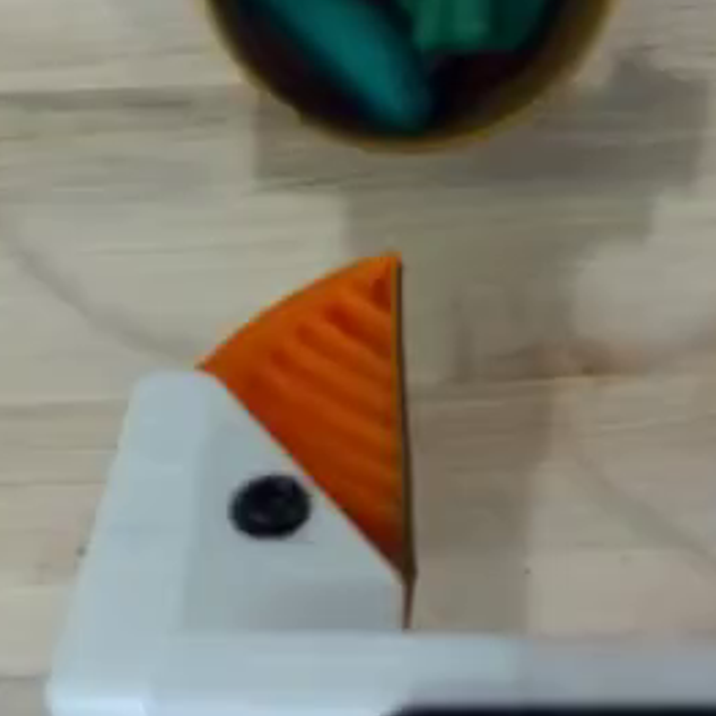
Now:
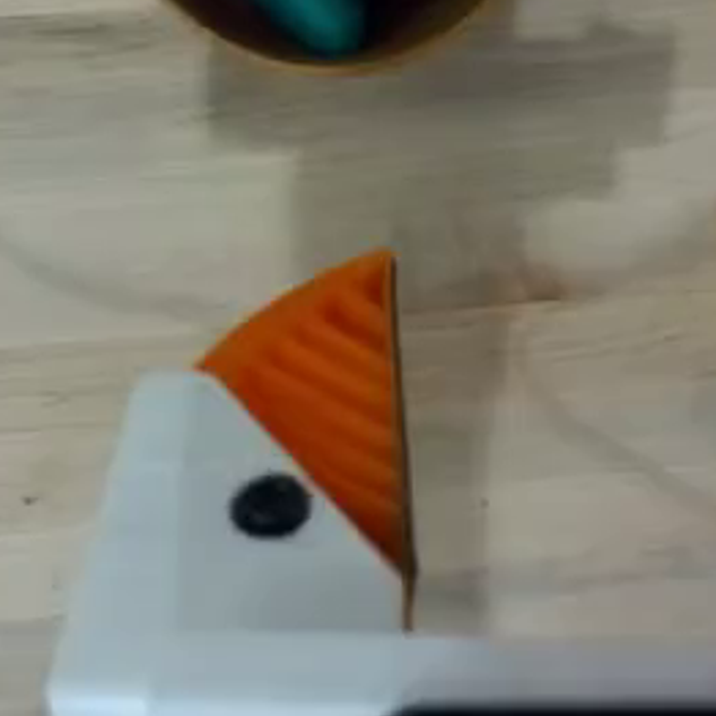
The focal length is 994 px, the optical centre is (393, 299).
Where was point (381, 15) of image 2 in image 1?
[449, 96]
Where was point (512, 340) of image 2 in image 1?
[558, 412]
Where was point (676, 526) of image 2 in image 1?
out of view
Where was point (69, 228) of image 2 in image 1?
[142, 288]
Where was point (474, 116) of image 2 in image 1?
[532, 194]
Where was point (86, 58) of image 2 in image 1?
[167, 129]
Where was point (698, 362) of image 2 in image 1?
out of view
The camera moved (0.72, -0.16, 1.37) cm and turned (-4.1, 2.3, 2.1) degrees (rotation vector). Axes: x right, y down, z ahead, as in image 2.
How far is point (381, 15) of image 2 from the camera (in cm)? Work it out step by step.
Match in image 1: (449, 96)
Lens distortion: small
With the camera's turn undone = (449, 96) rotated by (4.1, -2.3, -2.1) degrees = (401, 20)
Shift in x = 401 - 381 = 20 px
Pixels from centre = 401 - 393 = 8 px
Depth = (focal length * move right - pixels from centre * move ahead) / shift = (994 * 0.72 - 8 * 1.37) / 20 = (715.68 - 10.96) / 20 = 704.72 / 20 = 35.2 cm
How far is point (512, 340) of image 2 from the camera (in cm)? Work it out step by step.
Match in image 1: (558, 412)
Lens distortion: small
With the camera's turn undone = (558, 412) rotated by (4.1, -2.3, -2.1) degrees = (519, 335)
Shift in x = 519 - 512 = 7 px, too small to triangulate
Depth by eye ~ 45.2 cm
